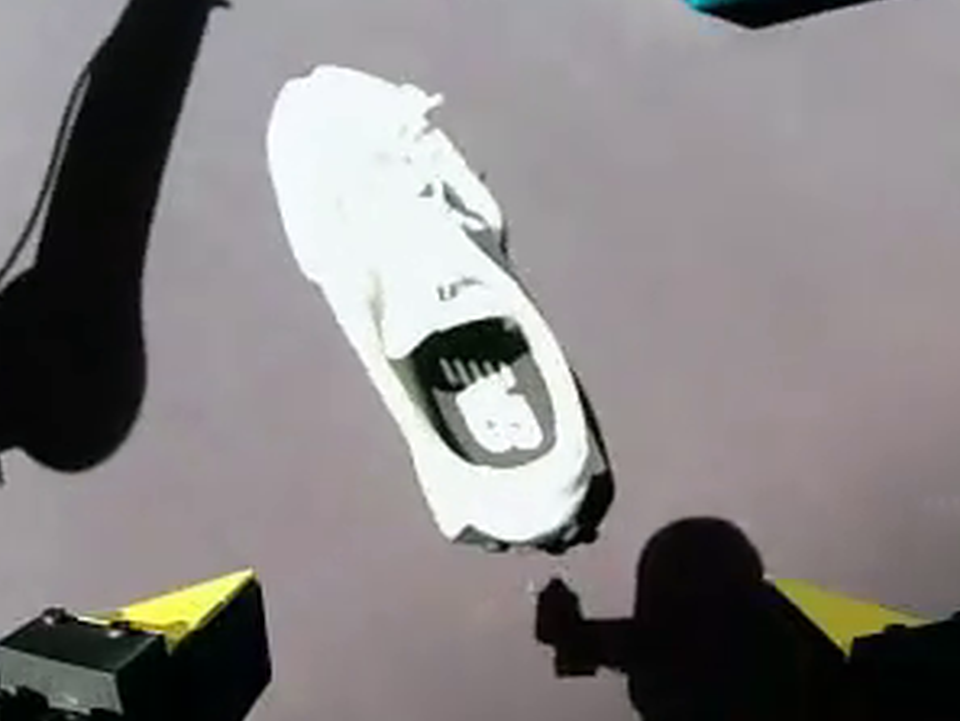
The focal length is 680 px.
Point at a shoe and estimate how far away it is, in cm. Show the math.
Pixel: (418, 305)
Opposite edges: (356, 353), (512, 269)
Apparent span = √((512 − 356)² + (353 − 269)²) = 177 px
Physical span ≈ 7.8 cm
Depth = focal length × physical span / apparent span = 680 × 7.8 / 177 = 30.0 cm
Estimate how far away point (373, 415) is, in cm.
37.3
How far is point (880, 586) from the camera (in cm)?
34.5
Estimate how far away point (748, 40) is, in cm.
43.7
